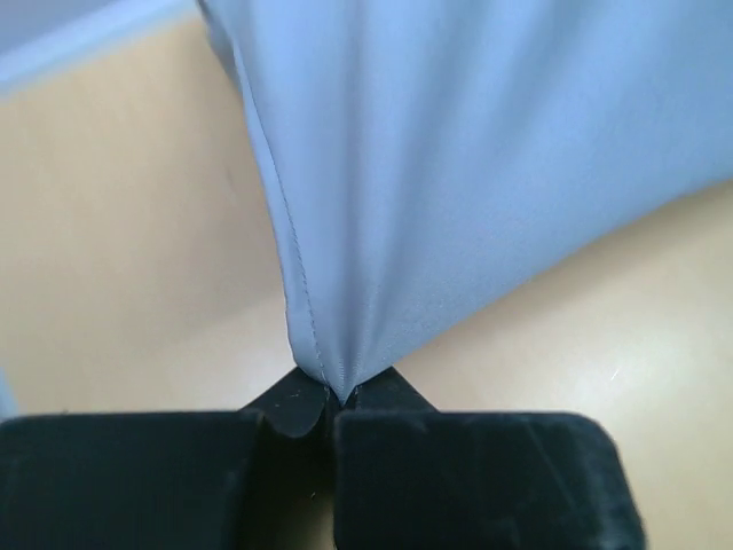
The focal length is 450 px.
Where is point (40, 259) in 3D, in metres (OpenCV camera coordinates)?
(-0.264, -0.018, 0.355)

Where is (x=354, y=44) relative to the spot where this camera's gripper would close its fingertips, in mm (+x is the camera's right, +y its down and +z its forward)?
(-3, -154, 109)

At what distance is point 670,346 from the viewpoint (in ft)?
1.189

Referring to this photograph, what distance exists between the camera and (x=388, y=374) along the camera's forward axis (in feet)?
0.320

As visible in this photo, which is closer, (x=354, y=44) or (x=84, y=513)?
(x=84, y=513)

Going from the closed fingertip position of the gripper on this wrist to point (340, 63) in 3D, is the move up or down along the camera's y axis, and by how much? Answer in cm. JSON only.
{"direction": "up", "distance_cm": 14.1}

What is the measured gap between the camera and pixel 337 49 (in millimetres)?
256

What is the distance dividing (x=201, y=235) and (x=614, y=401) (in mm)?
358

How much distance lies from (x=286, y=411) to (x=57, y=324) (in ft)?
1.157

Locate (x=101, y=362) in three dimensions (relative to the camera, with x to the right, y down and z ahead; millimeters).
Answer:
(-206, 62, 341)

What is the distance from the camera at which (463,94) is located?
0.280 m

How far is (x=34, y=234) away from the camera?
0.359 metres

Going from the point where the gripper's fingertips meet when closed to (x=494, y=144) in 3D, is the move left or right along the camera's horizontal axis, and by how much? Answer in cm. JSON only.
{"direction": "right", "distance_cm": 8.6}

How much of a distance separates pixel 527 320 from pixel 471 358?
0.184ft

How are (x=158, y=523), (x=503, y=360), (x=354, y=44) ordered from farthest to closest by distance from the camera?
(x=503, y=360) > (x=354, y=44) > (x=158, y=523)

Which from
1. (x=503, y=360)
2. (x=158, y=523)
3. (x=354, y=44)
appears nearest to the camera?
(x=158, y=523)

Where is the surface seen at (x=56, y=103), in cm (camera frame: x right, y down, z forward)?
(-27.2, -15.4, 38.4)

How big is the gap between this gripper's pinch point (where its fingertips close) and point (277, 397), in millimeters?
66

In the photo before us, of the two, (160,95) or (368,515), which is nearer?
(368,515)

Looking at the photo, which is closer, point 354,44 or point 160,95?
point 354,44

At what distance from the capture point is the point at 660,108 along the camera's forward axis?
13.06 inches

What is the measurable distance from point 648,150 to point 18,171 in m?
0.506

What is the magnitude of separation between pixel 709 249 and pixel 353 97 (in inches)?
13.34

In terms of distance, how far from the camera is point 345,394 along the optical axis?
8.7 centimetres

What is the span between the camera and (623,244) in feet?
1.243

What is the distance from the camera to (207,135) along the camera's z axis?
1.262ft

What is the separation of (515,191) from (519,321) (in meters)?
0.119
